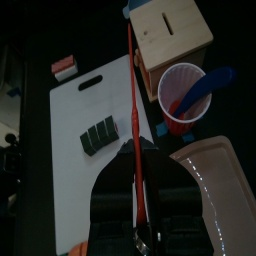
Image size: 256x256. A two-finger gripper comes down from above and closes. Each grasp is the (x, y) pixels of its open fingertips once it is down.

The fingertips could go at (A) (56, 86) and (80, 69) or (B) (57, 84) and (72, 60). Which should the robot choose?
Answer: B

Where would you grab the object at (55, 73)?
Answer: [[54, 79], [78, 63]]

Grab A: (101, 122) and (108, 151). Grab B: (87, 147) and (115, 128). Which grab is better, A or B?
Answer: A

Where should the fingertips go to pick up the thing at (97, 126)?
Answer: [[96, 122], [106, 155]]

